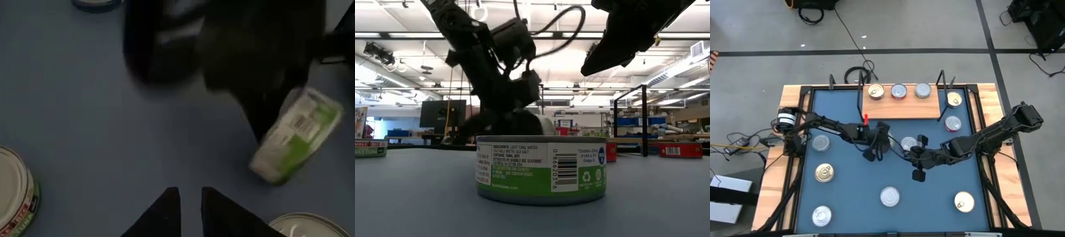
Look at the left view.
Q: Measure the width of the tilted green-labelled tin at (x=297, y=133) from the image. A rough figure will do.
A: 3 centimeters
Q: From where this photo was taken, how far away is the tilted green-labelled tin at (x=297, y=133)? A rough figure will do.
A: 19 centimeters
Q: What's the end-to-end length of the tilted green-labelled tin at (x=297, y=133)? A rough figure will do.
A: 8 centimeters
